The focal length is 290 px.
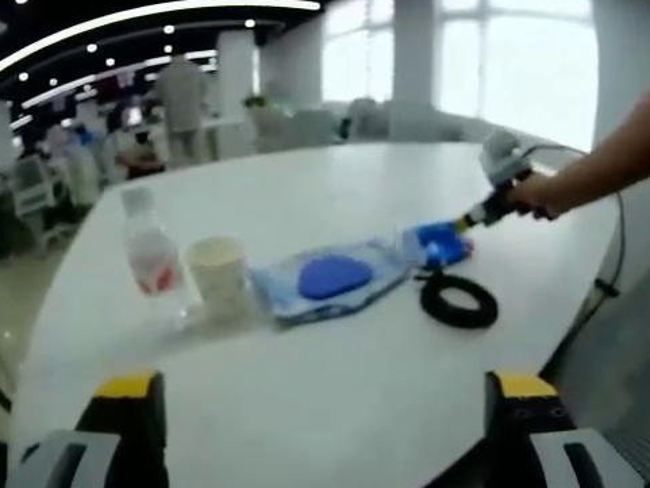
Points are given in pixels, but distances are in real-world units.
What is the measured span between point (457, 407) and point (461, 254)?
28.4 cm

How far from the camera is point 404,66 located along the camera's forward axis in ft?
8.996

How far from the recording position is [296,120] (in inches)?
67.34

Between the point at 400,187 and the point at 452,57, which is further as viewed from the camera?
the point at 452,57

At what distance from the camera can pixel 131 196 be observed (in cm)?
23.2

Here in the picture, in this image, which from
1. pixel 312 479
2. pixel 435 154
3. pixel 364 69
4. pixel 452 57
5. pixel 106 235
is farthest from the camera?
pixel 364 69

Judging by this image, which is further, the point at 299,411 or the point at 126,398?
the point at 299,411

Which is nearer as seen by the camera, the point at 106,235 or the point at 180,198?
the point at 106,235

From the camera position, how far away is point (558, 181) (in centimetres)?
29.3

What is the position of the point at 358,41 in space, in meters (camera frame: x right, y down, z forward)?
(0.491, -2.898, 3.329)

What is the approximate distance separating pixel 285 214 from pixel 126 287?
352 mm

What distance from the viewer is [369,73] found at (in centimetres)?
338.9

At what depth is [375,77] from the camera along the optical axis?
3336mm

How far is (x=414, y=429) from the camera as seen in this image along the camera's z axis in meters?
0.206

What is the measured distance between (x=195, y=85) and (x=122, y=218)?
222.3 cm

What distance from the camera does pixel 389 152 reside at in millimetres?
1261

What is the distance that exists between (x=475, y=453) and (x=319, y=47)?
5.213 meters

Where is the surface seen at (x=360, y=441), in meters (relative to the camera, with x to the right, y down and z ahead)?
(0.031, 0.165, 0.199)

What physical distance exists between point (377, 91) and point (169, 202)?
348.1 cm

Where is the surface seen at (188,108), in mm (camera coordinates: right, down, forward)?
(-1271, -1288, 2267)

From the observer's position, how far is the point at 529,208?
0.358 metres

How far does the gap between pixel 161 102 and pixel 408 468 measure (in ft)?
9.753

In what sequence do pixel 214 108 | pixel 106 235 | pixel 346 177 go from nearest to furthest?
pixel 106 235, pixel 346 177, pixel 214 108
